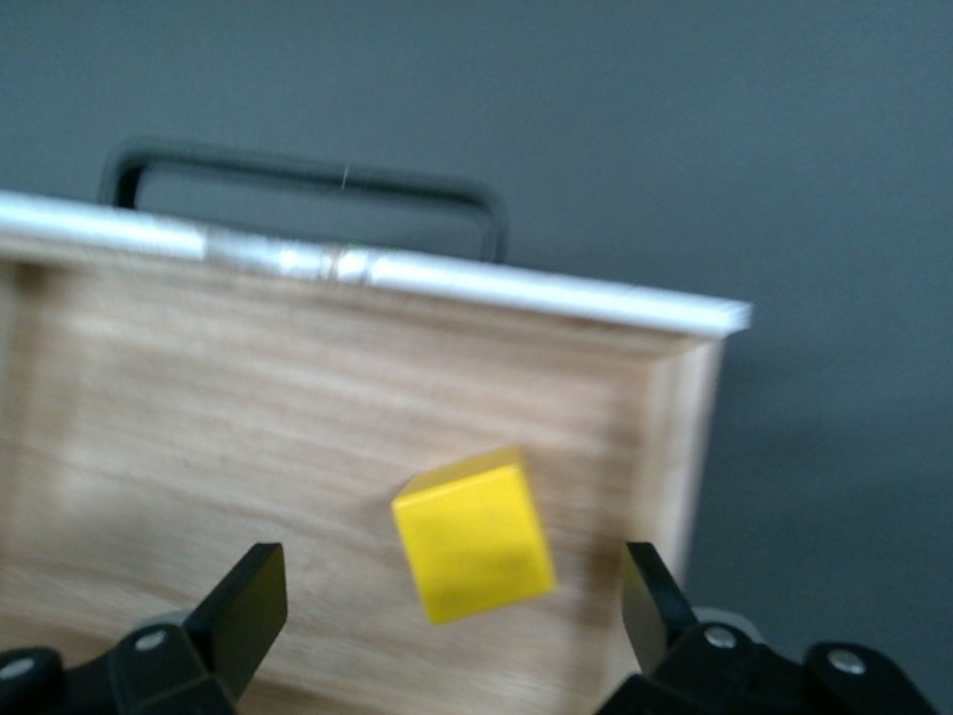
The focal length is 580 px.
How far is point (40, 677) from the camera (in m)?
0.098
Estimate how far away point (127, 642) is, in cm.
10.6
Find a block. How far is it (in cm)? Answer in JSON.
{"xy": [474, 536], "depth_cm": 21.0}
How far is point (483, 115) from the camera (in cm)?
34.4
